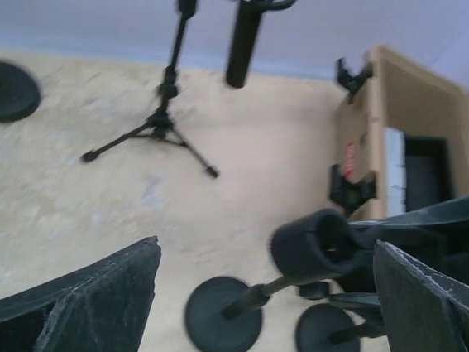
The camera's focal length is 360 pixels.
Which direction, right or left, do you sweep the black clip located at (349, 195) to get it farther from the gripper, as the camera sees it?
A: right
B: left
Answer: A
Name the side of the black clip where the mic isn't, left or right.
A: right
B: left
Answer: A
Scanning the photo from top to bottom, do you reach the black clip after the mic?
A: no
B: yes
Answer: B
